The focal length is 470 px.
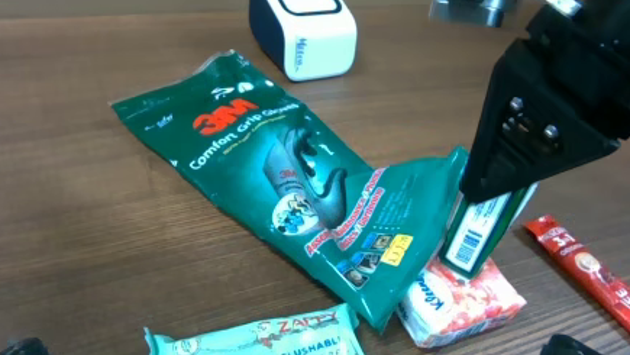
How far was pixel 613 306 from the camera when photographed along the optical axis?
0.32 meters

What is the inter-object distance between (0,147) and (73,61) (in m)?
0.15

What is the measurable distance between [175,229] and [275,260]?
0.240ft

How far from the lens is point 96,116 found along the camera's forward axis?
0.41 m

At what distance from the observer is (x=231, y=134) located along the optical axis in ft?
1.23

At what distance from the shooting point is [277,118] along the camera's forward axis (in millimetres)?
385

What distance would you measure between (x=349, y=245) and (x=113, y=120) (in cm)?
24.4

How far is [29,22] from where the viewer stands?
0.52 meters

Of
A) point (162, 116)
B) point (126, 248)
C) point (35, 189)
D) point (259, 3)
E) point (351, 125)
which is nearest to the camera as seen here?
point (126, 248)

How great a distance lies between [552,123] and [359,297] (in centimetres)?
13.2

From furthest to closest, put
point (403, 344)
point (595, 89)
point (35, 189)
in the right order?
point (35, 189) → point (403, 344) → point (595, 89)

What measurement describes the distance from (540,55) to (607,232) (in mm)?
241

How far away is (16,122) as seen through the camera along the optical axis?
385mm

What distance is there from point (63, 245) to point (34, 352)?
0.24m

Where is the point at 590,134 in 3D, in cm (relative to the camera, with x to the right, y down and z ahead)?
(12.3, -1.9, 21.4)

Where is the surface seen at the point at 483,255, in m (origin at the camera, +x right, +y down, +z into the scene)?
(0.101, 0.047, 0.285)

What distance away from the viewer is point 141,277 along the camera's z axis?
11.33 inches

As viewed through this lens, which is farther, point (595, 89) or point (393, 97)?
point (393, 97)

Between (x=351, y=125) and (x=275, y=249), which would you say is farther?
(x=351, y=125)

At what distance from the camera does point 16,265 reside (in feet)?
0.92

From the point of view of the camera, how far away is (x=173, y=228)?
0.32 meters

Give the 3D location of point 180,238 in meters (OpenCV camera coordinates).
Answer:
(-0.092, 0.042, 0.318)

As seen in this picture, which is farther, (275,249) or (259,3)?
(259,3)
